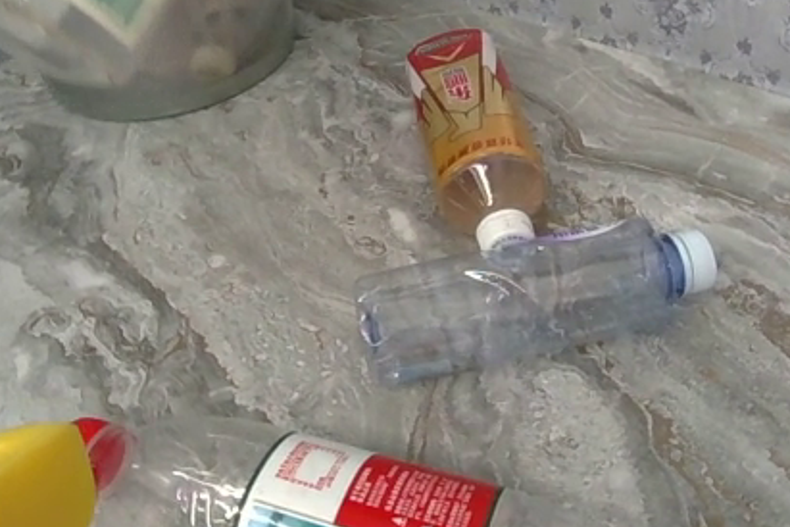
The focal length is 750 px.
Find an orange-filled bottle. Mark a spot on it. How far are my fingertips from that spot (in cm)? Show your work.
Where the fingertips would meet: pixel (458, 452), depth ≈ 9.3 cm
Orange-filled bottle: pixel (489, 175), depth ≈ 41.4 cm
Ahead = object depth - fingertip depth = 41.4 - 9.3 = 32.1 cm
Right of the fingertips ≈ 2.0 cm
Down from the fingertips ≈ -3.1 cm
Total distance = √(ahead² + right² + down²) = √(32.1² + 2.0² + (-3.1)²) = 32.3 cm
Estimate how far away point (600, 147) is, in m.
0.51
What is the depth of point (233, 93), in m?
0.59
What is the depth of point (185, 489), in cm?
33.8
